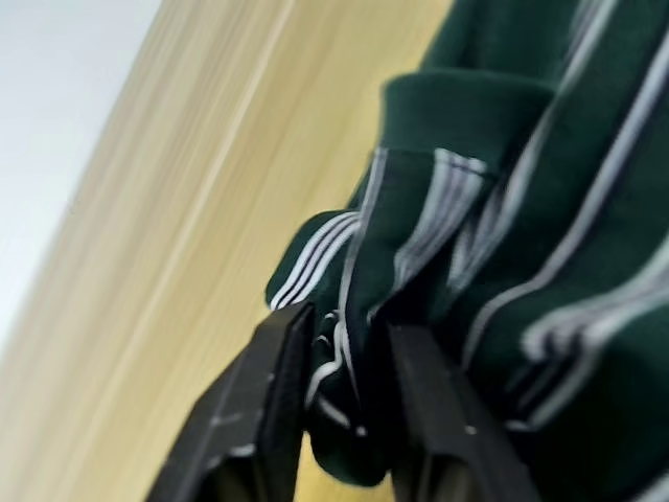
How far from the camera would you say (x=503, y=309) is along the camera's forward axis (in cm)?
7.1

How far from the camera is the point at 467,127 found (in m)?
0.07

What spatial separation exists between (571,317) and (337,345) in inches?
1.94

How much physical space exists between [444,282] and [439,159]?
0.094 feet

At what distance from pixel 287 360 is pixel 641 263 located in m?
0.07

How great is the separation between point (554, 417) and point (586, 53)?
7.8 cm

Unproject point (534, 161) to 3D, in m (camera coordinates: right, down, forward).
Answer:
(0.044, -0.025, 0.071)

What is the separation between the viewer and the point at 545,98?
2.78 inches

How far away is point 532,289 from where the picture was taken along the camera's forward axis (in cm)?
7.1

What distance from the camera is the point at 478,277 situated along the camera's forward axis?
0.08 meters

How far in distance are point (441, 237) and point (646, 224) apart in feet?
0.13

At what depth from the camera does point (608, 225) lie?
0.221 feet

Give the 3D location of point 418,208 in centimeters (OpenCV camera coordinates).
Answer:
(1.9, -1.5, 7.3)

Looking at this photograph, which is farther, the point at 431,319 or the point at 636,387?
the point at 431,319

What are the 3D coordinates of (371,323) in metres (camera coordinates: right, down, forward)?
(0.008, 0.012, 0.075)

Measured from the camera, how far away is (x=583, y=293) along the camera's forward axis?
6.6cm

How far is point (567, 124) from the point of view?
0.07 m

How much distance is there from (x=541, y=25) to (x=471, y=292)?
0.06 m

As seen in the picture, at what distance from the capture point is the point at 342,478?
69 mm
